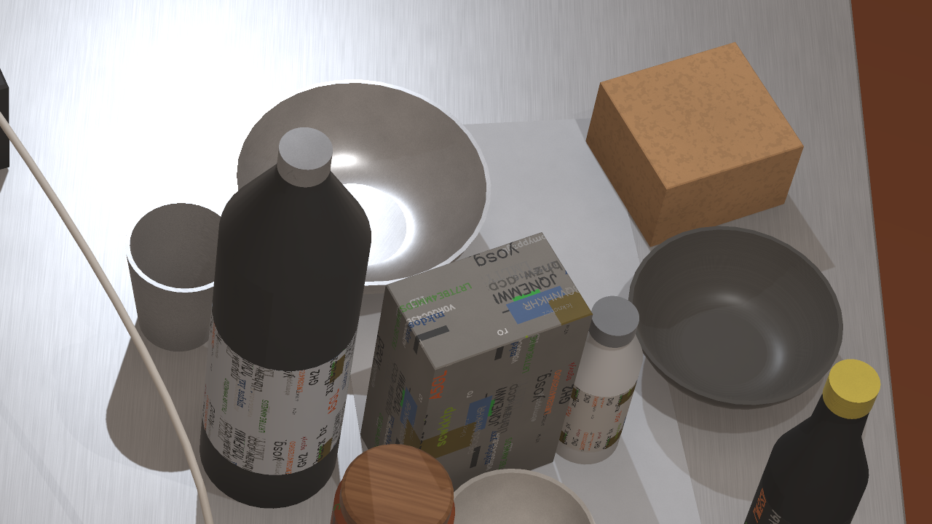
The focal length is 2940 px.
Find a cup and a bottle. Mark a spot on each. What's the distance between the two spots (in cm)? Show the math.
Cup: pixel (175, 261), depth ≈ 191.9 cm
Bottle: pixel (603, 383), depth ≈ 182.3 cm
Gap in the image plane ≈ 28.5 cm
Depth gap = 191.9 - 182.3 = 9.6 cm
Distance = √(gap in the image plane² + depth gap²) = √(28.5² + 9.6²) = 30.1 cm
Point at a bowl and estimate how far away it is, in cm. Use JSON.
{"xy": [735, 317], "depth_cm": 197.7}
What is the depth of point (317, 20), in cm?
209.3
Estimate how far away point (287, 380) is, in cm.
173.4
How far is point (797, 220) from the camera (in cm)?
203.8
